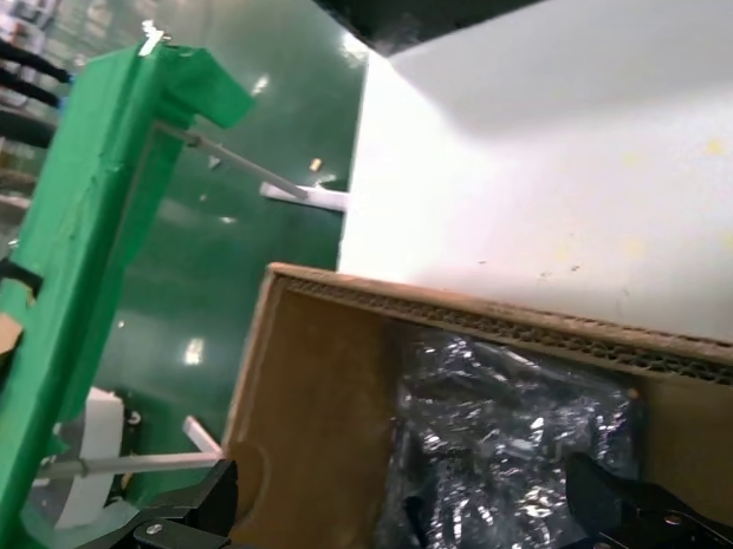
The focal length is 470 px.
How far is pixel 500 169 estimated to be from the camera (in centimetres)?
35.6

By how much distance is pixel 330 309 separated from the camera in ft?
0.90

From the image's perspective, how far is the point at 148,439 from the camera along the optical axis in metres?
1.97

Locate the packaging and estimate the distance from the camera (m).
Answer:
[508, 425], 0.274 m

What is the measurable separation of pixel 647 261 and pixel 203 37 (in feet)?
9.62

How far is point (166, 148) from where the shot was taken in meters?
1.37

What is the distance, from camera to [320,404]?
28.2cm

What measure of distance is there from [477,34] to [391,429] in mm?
336

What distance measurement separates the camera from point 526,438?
0.27 metres

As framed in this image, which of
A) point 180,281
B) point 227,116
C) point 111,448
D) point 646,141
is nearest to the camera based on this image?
point 646,141

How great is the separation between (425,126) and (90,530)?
2.51 m

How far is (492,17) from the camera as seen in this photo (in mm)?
389

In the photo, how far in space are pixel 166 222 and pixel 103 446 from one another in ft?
3.61

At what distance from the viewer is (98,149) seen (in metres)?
0.98

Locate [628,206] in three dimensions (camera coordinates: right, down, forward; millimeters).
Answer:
(166, -43, 291)

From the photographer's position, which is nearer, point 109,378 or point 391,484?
point 391,484

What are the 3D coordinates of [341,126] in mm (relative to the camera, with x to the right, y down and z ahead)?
(-90, -524, 1640)

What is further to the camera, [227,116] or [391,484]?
[227,116]
